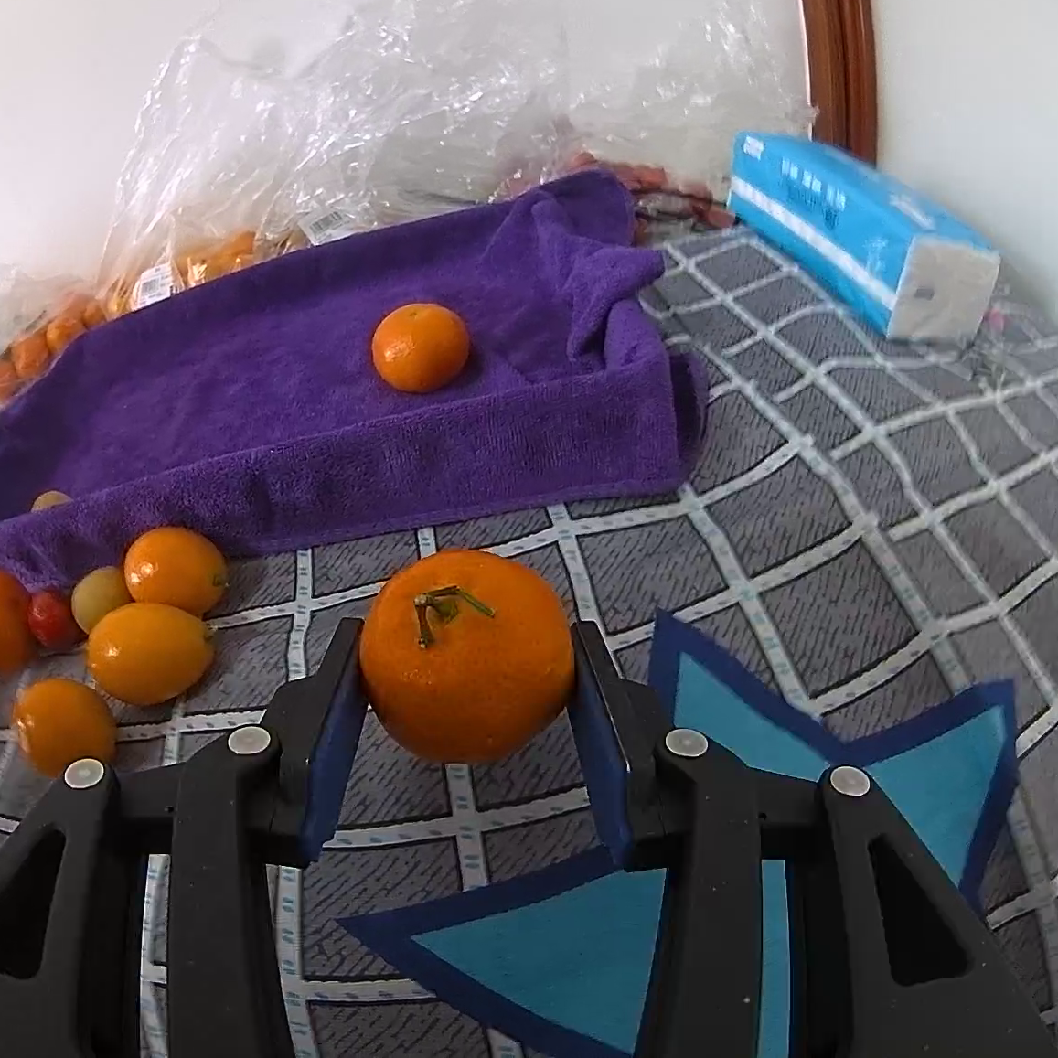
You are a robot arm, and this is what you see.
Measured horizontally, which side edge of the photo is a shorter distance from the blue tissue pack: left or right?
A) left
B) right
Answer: B
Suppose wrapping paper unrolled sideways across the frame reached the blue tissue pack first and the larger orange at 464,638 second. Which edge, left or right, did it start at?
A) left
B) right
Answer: B
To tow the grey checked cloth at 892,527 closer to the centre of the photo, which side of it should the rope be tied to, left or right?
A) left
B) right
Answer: A
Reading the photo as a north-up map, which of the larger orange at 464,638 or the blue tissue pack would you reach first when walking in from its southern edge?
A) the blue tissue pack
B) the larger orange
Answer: B
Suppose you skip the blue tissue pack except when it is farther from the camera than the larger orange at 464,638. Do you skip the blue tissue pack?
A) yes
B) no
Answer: B
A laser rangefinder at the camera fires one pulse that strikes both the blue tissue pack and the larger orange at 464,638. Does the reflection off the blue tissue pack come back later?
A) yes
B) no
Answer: A
